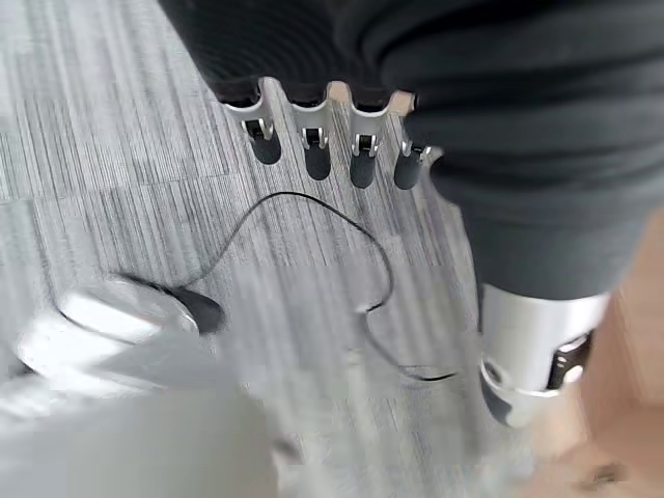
Of the two, the spot at pixel (162, 59) and the spot at pixel (73, 257), which is closest to the camera? Answer in a sentence. In this photo, of the spot at pixel (162, 59) and the spot at pixel (73, 257), the one closer to the camera is the spot at pixel (73, 257).
Depth-wise, the spot at pixel (437, 331) or the spot at pixel (33, 226): which comes first? Answer in a sentence. In the depth comparison of the spot at pixel (437, 331) and the spot at pixel (33, 226), the closer one is the spot at pixel (33, 226).
Where along the depth axis is the spot at pixel (237, 187), counting from the camera? Give it in centimetres. Answer in a sentence. The spot at pixel (237, 187) has a depth from the camera of 62cm.
Looking at this photo, what's the depth of the spot at pixel (61, 30)? Give it in centimetres. Answer in a sentence. In camera coordinates, the spot at pixel (61, 30) has a depth of 54cm.
How much is the distance from the spot at pixel (33, 226) to the spot at pixel (162, 59)? Give it in centimetres. Answer in a sentence. A string stretched from the spot at pixel (33, 226) to the spot at pixel (162, 59) would measure 36cm.
How far is the spot at pixel (101, 223) from me, looking through this camera? Give it in centimetres. Answer in a sentence. The distance between the lens and the spot at pixel (101, 223) is 53cm.
How far is it from the spot at pixel (237, 187) over to the spot at pixel (101, 223)? Give it in centimetres. Answer in a sentence. In the real scene, the spot at pixel (237, 187) and the spot at pixel (101, 223) are separated by 23cm, point to point.
